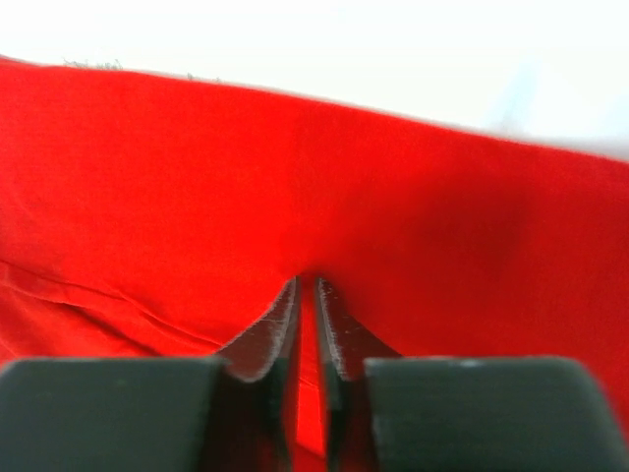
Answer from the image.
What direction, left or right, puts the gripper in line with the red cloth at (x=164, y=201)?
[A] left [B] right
[A] left
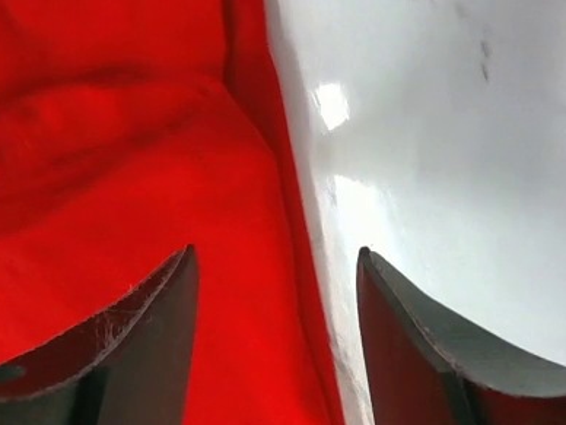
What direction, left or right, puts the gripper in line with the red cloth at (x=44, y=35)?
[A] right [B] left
[B] left
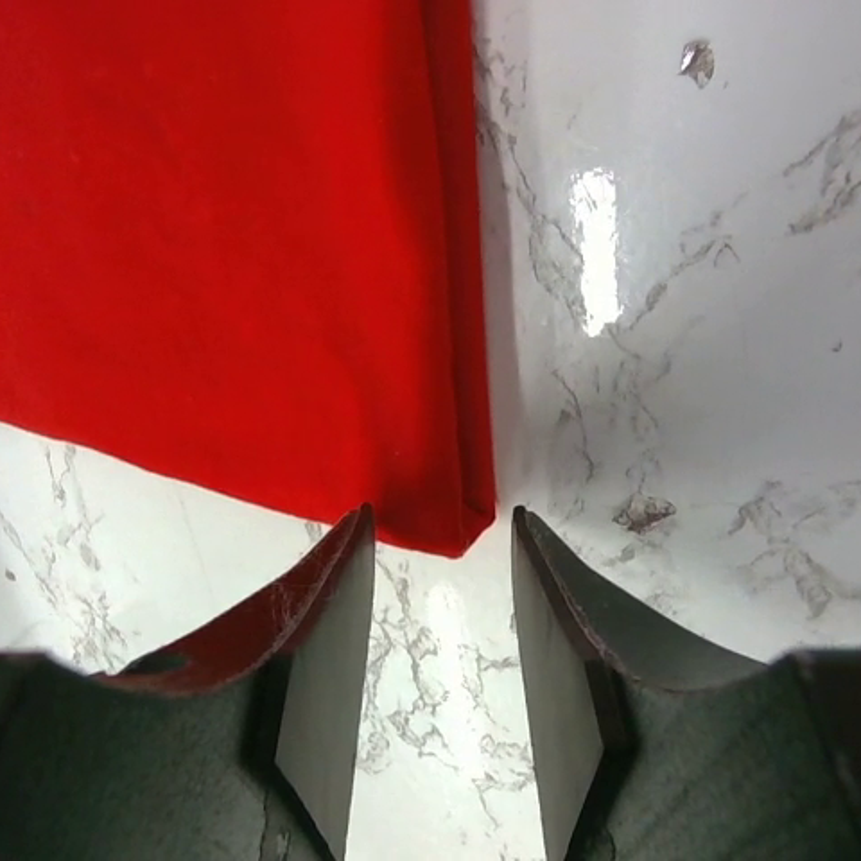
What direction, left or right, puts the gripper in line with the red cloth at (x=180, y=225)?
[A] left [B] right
[A] left
